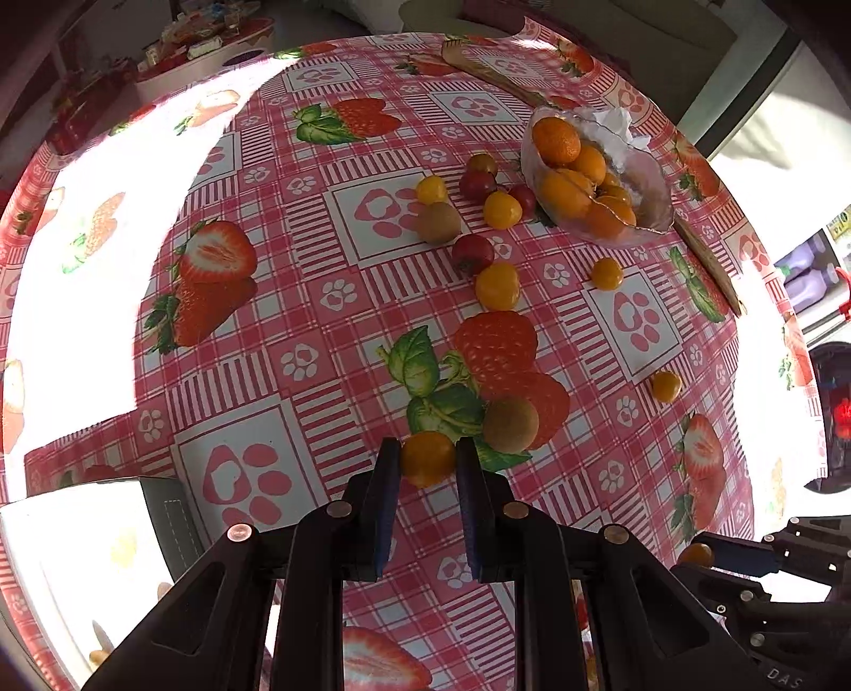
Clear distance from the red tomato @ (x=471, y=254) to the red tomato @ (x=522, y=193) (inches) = 1.9
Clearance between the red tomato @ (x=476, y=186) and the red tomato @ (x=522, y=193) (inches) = 0.4
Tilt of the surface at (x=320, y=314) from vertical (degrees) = 90
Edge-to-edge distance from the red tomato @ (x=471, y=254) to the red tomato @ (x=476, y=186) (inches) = 1.6
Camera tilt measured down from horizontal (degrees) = 69
